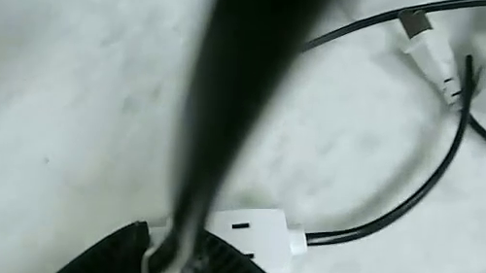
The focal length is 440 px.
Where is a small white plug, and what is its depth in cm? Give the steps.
Position in the image: (429, 49)
Opposite edges: (400, 13), (460, 86)
Size in the image = √((460 - 400)² + (86 - 13)²) = 94 px
Real size ≈ 4.6 cm
Depth = focal length · real size / size in the image = 440 · 4.6 / 94 = 21.5 cm
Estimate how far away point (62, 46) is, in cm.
23.5
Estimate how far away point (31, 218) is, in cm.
20.0
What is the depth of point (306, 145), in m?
0.204
